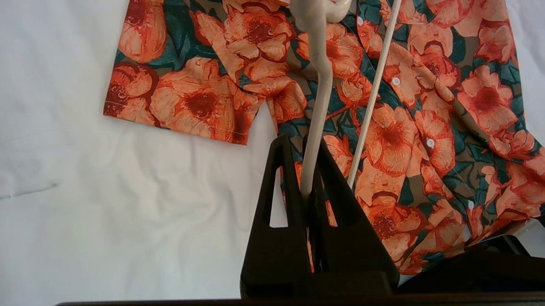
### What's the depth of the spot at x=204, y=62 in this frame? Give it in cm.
Around 34.1 cm.

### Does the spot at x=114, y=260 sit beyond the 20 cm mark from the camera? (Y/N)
Y

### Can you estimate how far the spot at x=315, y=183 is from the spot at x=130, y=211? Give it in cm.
approx 29.0 cm

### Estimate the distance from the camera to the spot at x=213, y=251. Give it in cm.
It's roughly 34.0 cm from the lens.

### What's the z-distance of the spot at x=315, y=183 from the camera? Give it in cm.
It's about 10.2 cm away.

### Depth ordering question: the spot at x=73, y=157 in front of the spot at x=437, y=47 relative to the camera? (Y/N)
Y

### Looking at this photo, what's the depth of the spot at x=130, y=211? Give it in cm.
32.1 cm, roughly.

